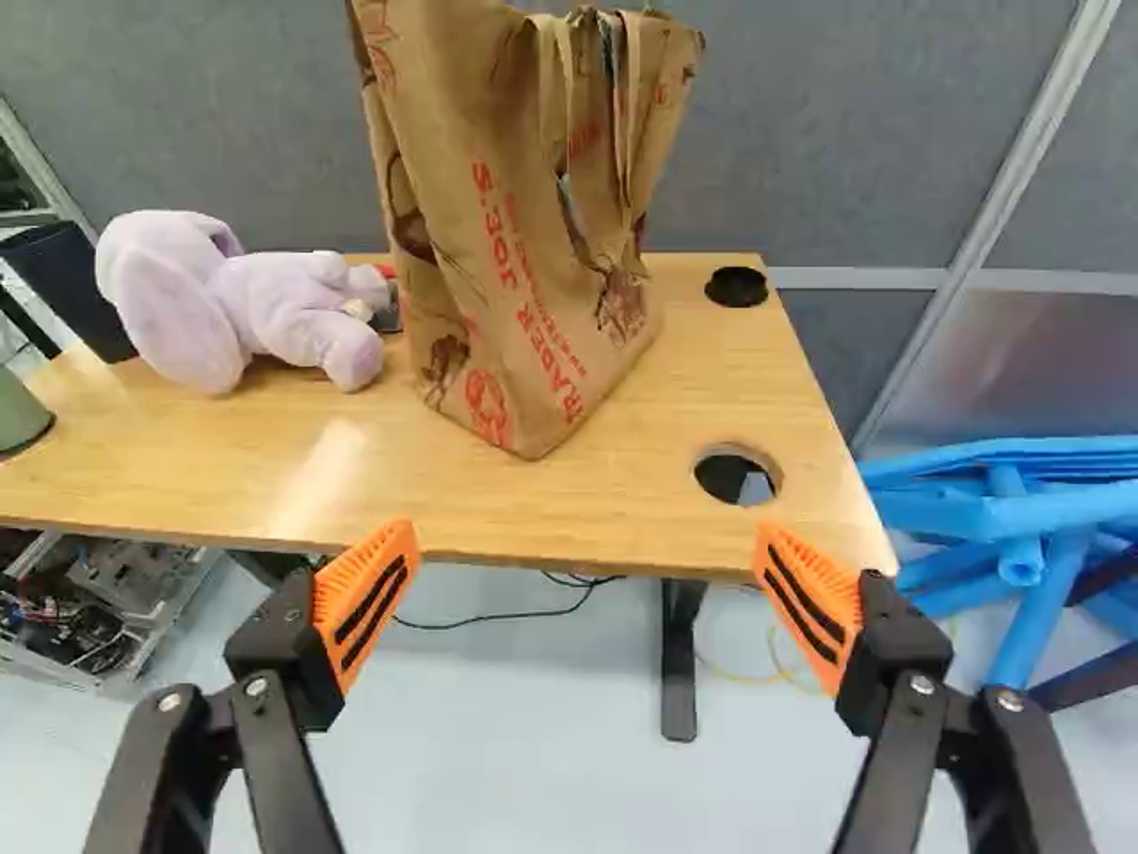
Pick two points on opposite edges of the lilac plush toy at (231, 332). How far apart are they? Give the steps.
True size ≈ 16.9 cm
Endpoints: (214, 393), (254, 253)
Size in pixels = √((254 - 214)² + (393 - 253)²) = 146 px
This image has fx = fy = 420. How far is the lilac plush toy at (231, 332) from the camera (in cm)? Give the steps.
Depth = focal length × true size / size in pixels = 420 × 16.9 / 146 = 48.6 cm
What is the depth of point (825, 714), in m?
0.86
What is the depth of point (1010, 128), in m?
0.60
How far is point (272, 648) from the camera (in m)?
0.11
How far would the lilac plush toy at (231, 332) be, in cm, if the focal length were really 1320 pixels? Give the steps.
Depth = focal length × true size / size in pixels = 1320 × 16.9 / 146 = 152.8 cm
